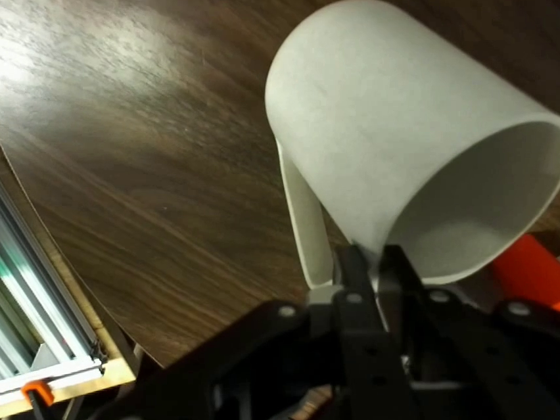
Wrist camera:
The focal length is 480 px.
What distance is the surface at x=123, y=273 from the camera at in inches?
About 11.4 inches from the camera.
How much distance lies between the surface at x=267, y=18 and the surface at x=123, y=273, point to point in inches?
Best guess: 6.6 inches.
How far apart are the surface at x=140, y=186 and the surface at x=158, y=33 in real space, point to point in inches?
roughly 3.2 inches
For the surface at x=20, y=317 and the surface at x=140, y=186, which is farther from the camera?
I think the surface at x=20, y=317.
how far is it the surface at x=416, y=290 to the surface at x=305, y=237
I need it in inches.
It comes to 3.3 inches.
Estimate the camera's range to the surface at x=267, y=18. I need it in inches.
9.1 inches.
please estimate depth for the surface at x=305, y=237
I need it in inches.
It's about 8.3 inches away.
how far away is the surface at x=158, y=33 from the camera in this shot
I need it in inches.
9.1 inches or so.
